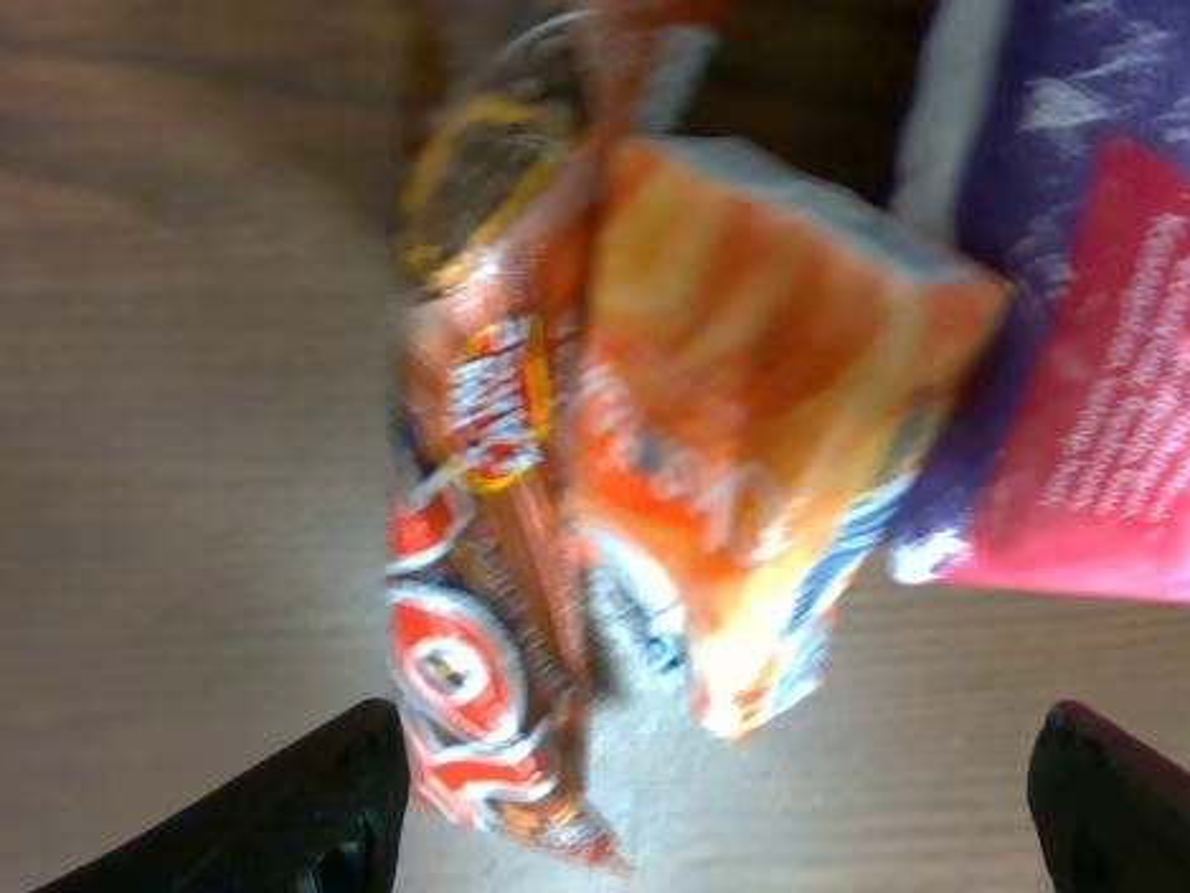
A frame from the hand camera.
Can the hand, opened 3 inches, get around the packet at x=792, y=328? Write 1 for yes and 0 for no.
1
